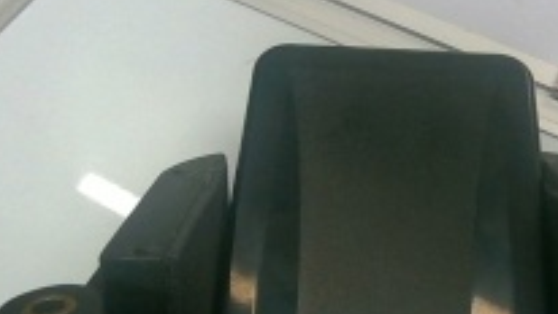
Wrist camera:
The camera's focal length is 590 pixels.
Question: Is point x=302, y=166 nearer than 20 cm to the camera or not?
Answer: yes

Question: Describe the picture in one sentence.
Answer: A large dark object with rounded corners and an angular dark part beside it are seen close up in front of a shiny white surface with a pale frame.

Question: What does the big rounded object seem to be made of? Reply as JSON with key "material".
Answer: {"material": "plastic"}

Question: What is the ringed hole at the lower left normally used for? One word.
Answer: Fastening

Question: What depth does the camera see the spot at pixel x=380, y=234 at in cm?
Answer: 8.5 cm

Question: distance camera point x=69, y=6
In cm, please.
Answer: 15.7 cm

